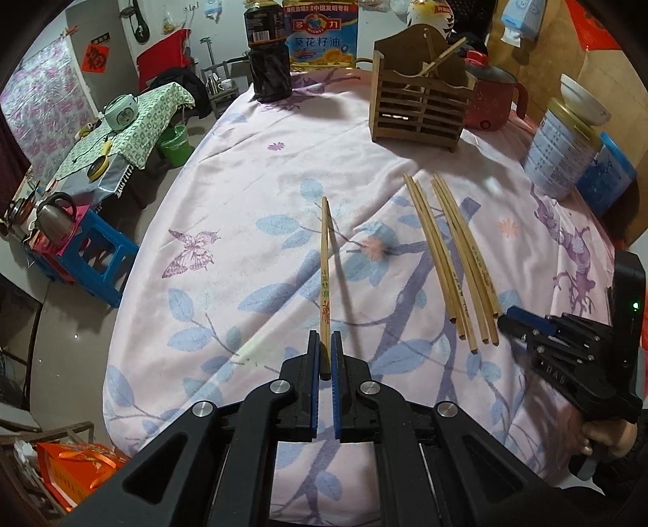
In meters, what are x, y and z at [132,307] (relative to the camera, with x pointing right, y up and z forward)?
(-0.207, -0.033, 0.208)

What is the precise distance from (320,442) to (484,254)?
25.6 cm

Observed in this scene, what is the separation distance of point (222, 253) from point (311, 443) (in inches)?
7.82

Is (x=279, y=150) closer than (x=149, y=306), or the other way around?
(x=149, y=306)

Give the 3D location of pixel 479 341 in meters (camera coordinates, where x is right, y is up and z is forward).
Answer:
(0.148, -0.062, 0.201)

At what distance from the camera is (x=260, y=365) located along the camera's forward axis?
0.635 ft

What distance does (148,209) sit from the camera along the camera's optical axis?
1.293 m

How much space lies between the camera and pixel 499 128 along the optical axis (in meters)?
0.360

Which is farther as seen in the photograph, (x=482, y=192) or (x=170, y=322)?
(x=482, y=192)

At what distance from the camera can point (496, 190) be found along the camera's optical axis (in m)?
0.296

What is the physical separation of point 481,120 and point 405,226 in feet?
1.112

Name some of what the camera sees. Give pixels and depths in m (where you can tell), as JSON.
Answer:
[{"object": "dark sauce bottle", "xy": [267, 61]}, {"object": "milk powder tin", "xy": [560, 149]}, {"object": "slatted wooden chopstick holder", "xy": [421, 109], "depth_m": 0.277}, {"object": "single bamboo chopstick", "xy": [325, 279]}, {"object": "red electric pot", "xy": [491, 101], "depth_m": 0.296}, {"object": "sunflower oil jug", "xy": [321, 36]}]

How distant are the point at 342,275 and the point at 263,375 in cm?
11.4

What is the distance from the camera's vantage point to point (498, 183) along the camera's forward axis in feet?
0.998

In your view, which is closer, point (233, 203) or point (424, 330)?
point (424, 330)

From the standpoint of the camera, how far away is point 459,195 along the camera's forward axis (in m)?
0.287

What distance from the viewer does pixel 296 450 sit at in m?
0.159

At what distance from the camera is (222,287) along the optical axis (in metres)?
0.226
